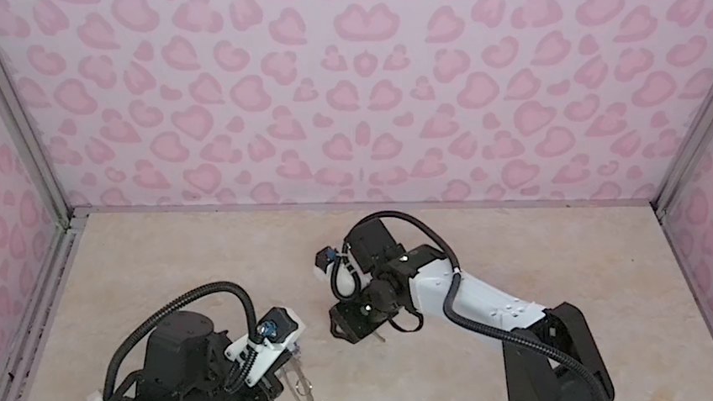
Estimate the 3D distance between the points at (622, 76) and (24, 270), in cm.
110.6
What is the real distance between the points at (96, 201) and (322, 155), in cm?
47.1
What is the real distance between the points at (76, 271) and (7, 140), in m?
0.25
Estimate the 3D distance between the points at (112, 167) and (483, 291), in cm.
78.7
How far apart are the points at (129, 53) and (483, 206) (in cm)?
71.0
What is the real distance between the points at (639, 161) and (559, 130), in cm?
19.1
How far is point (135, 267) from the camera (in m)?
1.15
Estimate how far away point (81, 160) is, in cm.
118.4
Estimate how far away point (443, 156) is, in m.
1.19
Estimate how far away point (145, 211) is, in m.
1.25
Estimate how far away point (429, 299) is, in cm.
77.0
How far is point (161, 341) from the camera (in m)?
0.60
